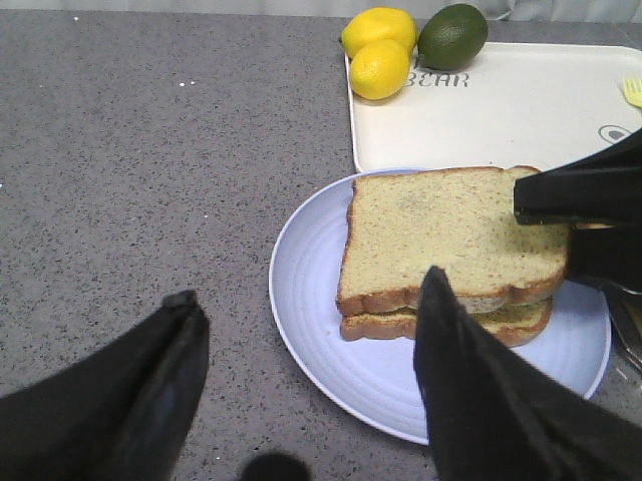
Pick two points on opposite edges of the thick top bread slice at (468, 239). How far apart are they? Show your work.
Real span ≈ 13.9 cm
Edges: (346, 243), (568, 237)
Span in pixels = √((568 − 346)² + (243 − 237)²) = 222 px
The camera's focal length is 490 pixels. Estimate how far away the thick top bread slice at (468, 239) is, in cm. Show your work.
Distance = focal length × real span / span in pixels = 490 × 13.9 / 222 = 30.7 cm
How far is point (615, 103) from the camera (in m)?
0.540
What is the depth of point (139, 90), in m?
0.537
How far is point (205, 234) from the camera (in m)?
0.395
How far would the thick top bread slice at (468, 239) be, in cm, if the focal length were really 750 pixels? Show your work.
Distance = focal length × real span / span in pixels = 750 × 13.9 / 222 = 47.0 cm
